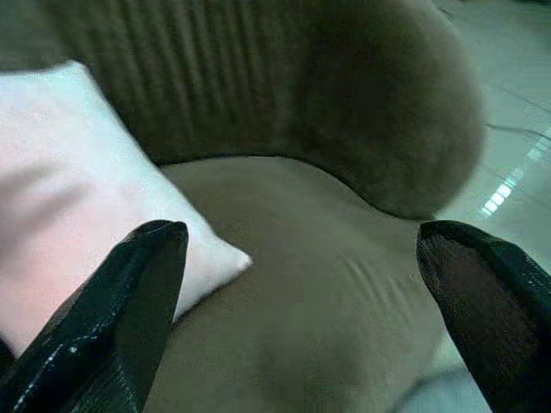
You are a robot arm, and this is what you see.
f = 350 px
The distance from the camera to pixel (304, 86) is 595 mm.
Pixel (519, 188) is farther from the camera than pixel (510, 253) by 1026 mm.
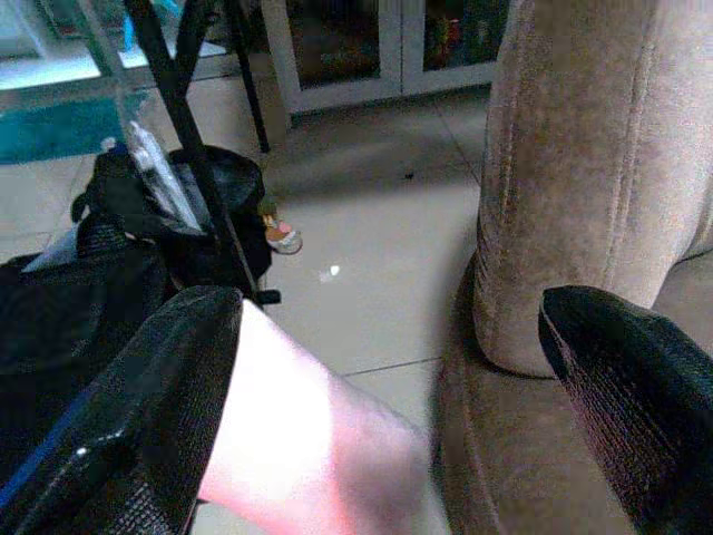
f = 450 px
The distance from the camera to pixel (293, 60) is 1232 mm.
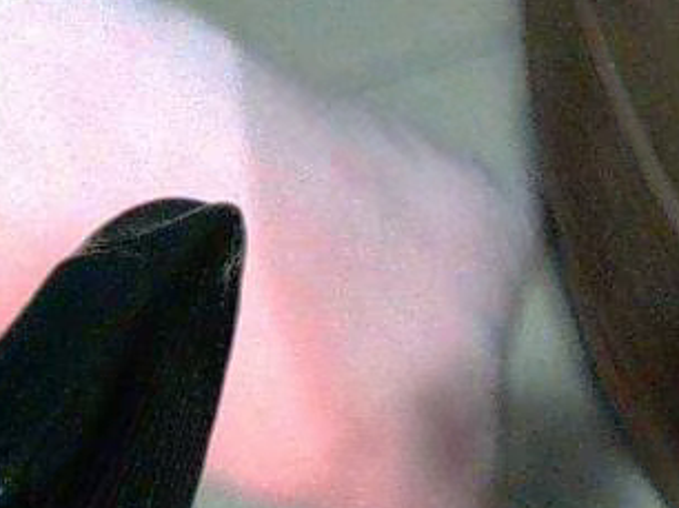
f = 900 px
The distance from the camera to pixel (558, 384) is 557 mm.
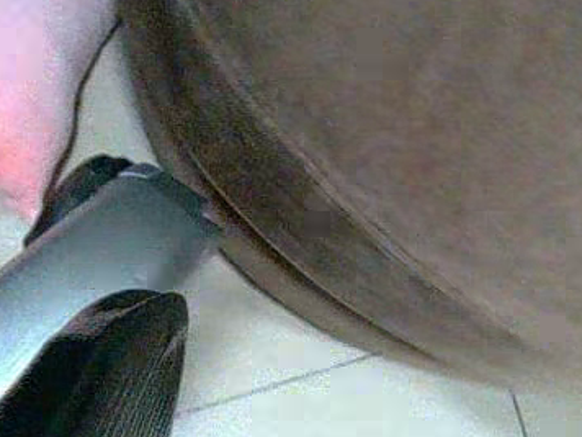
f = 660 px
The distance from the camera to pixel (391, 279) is 358 mm.
